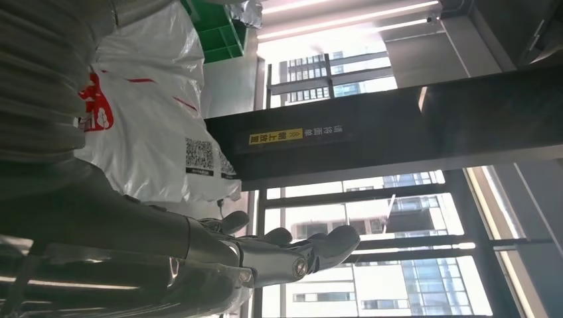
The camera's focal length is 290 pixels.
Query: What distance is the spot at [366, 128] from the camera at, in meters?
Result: 0.422 m
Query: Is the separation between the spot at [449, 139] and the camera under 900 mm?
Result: Yes
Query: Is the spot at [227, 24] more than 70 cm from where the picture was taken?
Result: No
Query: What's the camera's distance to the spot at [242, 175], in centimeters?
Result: 43.6 cm
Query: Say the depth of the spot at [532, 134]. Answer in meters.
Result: 0.375 m
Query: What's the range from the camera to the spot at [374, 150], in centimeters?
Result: 40.4 cm
